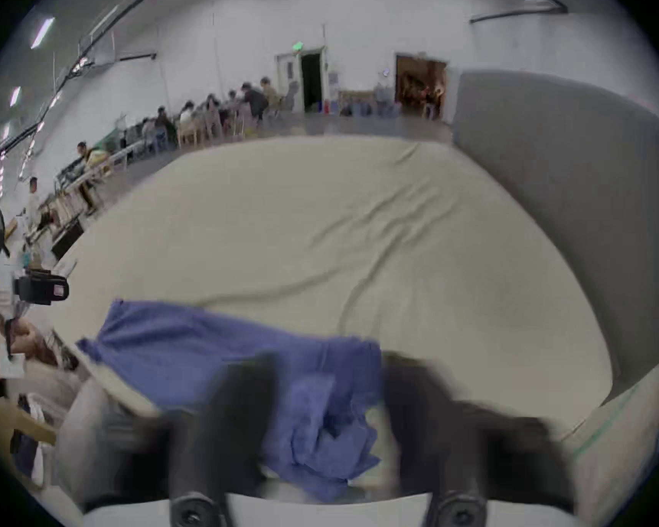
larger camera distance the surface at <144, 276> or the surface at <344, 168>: the surface at <344, 168>
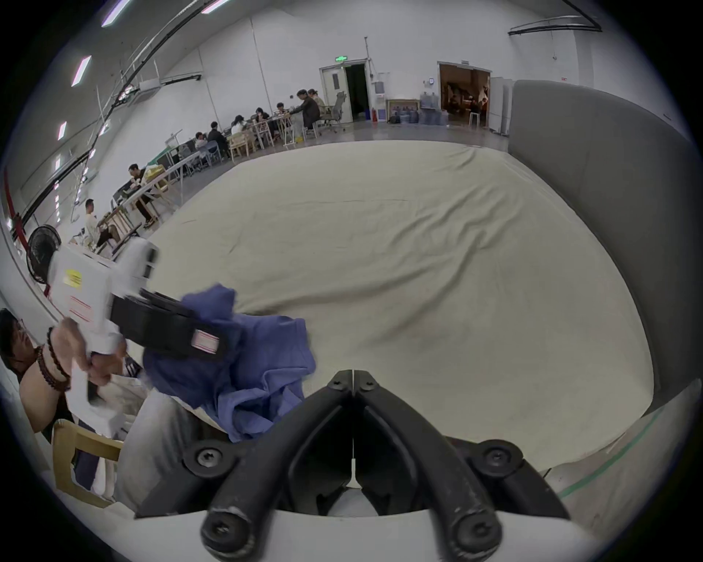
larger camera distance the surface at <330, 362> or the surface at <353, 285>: the surface at <353, 285>
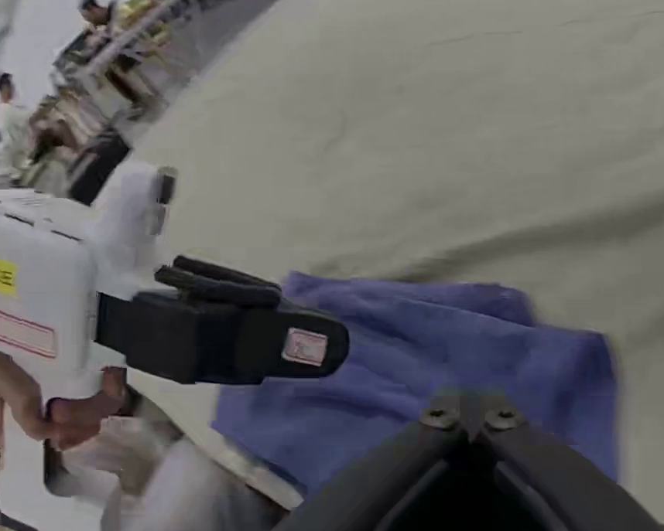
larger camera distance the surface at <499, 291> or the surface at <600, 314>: the surface at <499, 291>
